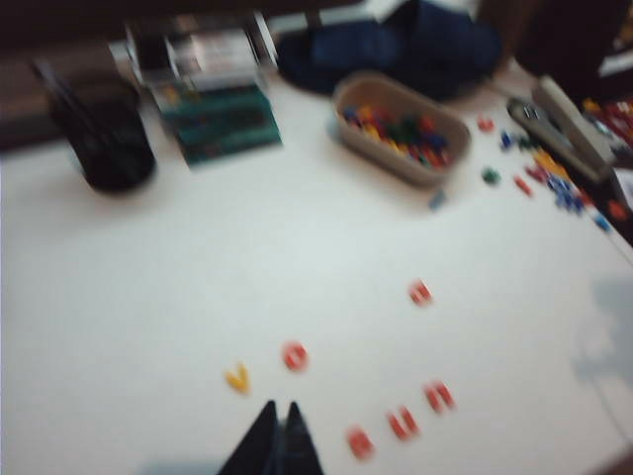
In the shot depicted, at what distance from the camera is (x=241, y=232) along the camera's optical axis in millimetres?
533

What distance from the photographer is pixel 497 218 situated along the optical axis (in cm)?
58.7

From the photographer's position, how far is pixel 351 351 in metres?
0.471

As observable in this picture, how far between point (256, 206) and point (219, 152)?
9.6 centimetres

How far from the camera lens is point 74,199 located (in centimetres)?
53.1

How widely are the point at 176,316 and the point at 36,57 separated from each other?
0.406m

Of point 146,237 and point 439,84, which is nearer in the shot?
point 146,237

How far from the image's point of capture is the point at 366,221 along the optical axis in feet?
1.842

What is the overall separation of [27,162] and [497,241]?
0.589m

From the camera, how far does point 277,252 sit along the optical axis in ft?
1.717

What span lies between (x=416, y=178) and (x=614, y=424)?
34.4 cm

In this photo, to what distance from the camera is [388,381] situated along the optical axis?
1.504ft

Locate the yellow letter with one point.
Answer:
[236,378]

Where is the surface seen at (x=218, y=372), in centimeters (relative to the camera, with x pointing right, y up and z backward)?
(-10.6, -13.2, -44.6)

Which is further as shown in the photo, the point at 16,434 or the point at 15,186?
the point at 15,186

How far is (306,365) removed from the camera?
45.8 cm

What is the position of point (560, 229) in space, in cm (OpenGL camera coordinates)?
(30.7, 1.3, -58.9)

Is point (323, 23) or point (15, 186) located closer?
point (15, 186)
